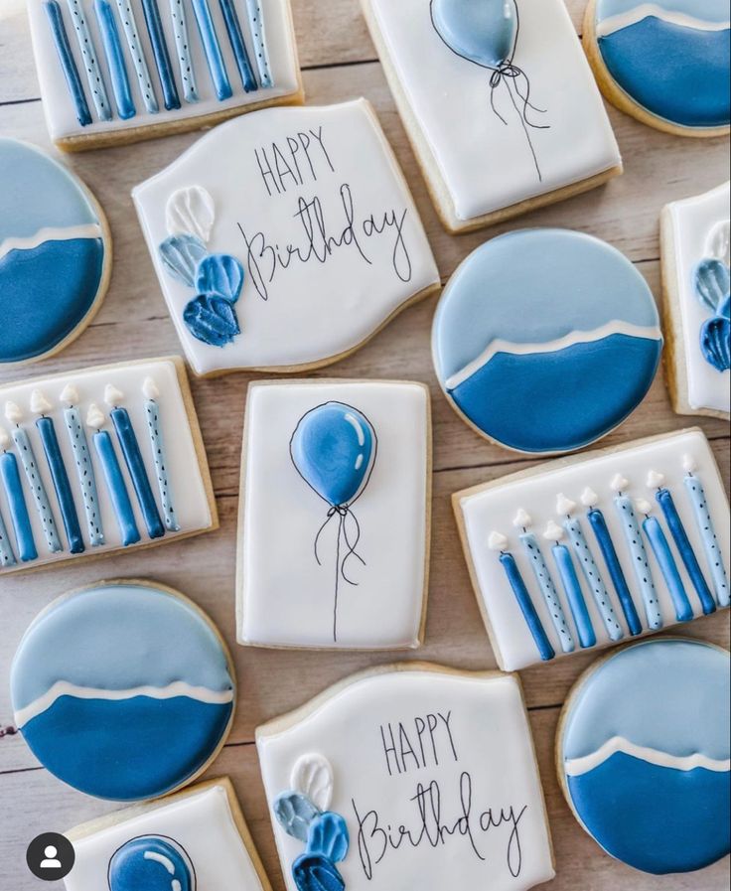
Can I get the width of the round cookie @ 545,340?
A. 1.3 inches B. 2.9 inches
B
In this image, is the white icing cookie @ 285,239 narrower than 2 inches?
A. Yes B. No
B
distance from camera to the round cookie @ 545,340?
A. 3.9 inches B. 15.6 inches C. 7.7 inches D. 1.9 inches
B
